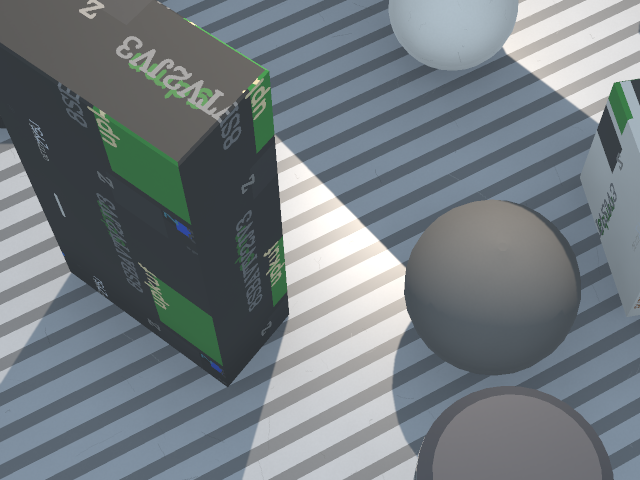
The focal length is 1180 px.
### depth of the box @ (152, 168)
33.3cm

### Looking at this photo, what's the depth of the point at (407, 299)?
44.5cm

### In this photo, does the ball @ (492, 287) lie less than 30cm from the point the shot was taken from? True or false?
False

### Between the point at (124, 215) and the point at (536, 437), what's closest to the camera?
The point at (536, 437)

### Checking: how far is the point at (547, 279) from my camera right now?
42.2cm

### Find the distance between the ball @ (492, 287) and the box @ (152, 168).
14.2cm

